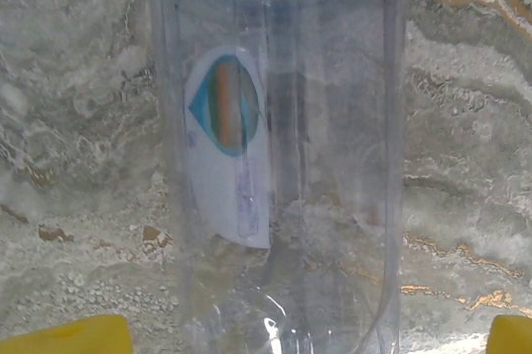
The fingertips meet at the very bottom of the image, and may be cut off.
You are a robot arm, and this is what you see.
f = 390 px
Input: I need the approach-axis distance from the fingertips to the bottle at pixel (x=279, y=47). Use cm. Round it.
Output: 5 cm.
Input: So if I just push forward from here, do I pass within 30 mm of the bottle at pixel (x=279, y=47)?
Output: No.
